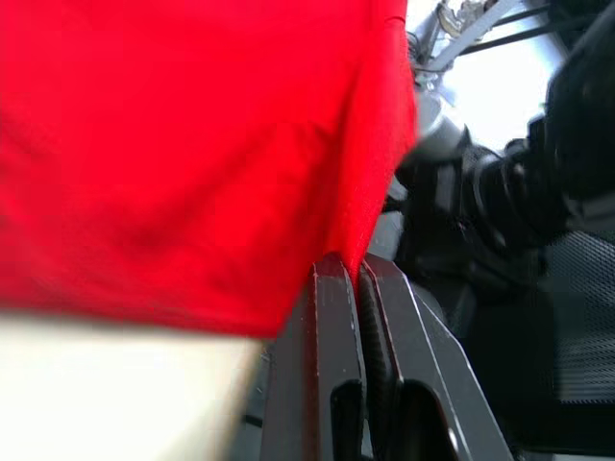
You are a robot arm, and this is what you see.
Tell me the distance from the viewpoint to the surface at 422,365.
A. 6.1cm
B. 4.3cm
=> A
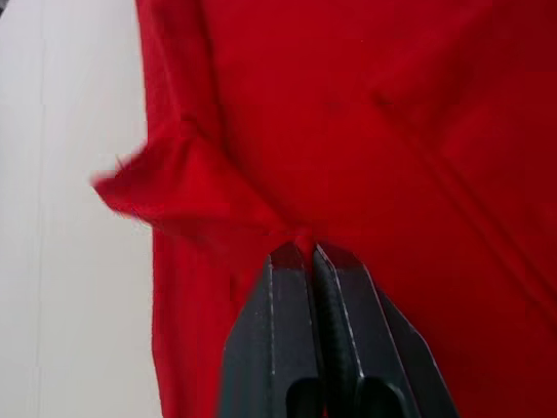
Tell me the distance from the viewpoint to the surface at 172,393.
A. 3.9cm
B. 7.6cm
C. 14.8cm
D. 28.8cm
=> C
